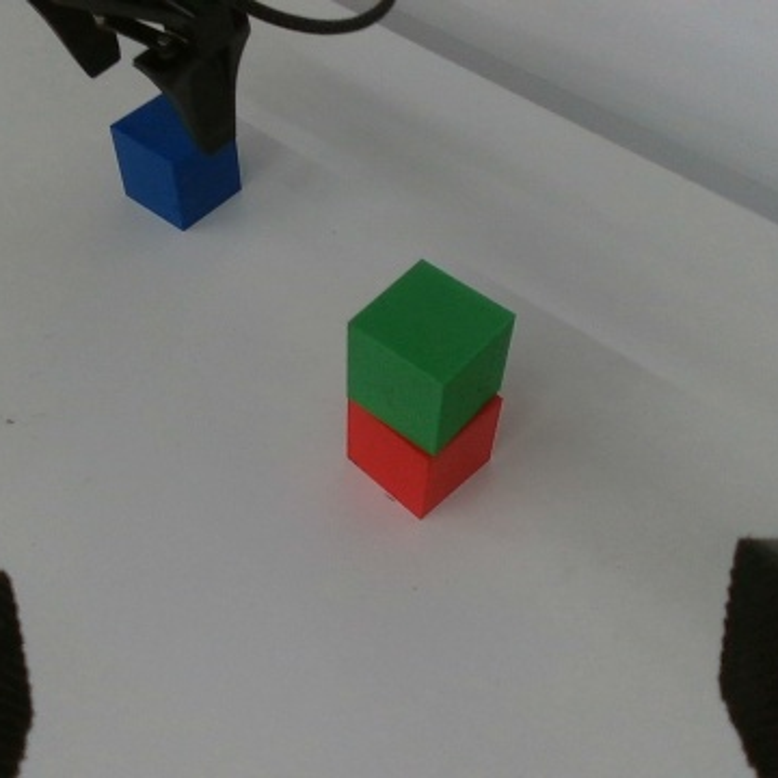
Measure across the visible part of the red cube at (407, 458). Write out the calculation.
True size: about 6.4 cm
Edge pixels: (351, 460), (489, 456)
Size in pixels = sqrt((489 - 351)^2 + (460 - 456)^2) = 138 px
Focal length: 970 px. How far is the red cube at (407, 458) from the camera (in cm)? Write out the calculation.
Distance = focal length * true size / size in pixels = 970 * 6.4 / 138 = 45.0 cm
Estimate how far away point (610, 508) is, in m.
0.453
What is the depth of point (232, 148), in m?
0.561
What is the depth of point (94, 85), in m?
0.637
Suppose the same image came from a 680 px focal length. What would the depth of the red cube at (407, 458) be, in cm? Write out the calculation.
Distance = focal length * true size / size in pixels = 680 * 6.4 / 138 = 31.5 cm
